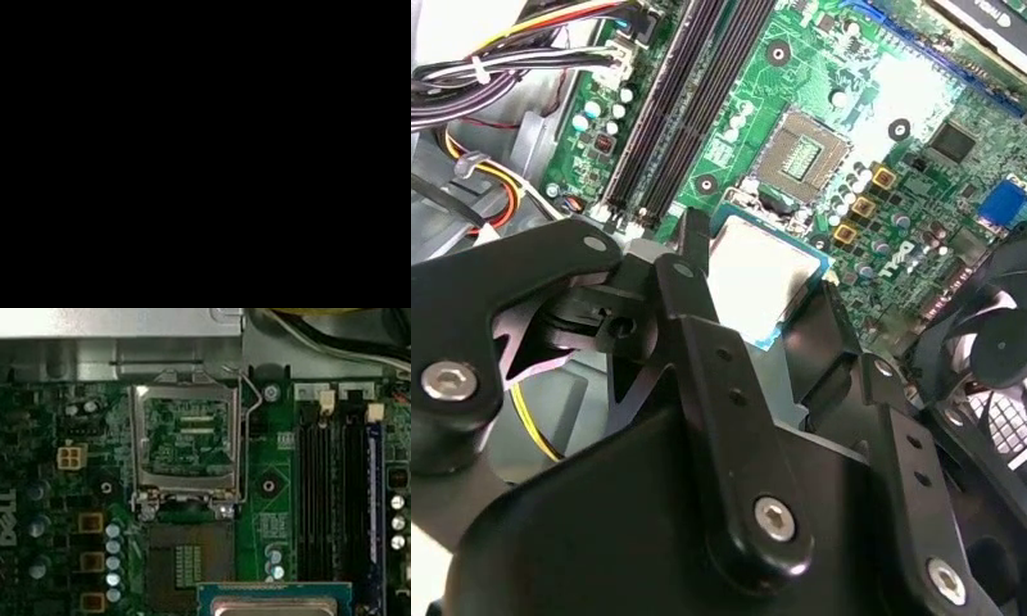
Q1. Tell me the distance from the viewpoint to pixel <238, 572>.
A1. 30.2 centimetres

Q2. How long would a straight line from pixel <115, 385> to pixel <201, 379> be?
A2. 4.1 centimetres

Q3. Estimate the camera's range to pixel <201, 379>.
A3. 29.0 centimetres

Q4. Does pixel <386, 572> fall at a range of less than 38 centimetres from the camera? (Y/N)
A4. Y

